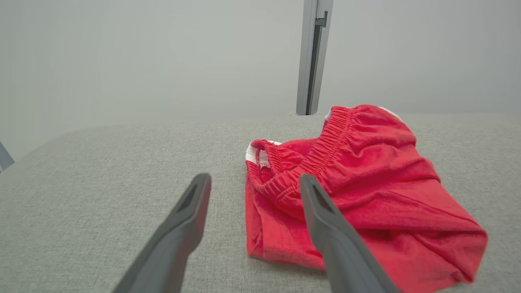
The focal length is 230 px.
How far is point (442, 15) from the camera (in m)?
0.553
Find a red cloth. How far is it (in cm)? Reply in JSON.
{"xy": [425, 239], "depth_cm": 15.7}
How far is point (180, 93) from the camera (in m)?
0.650
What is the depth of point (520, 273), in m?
0.160
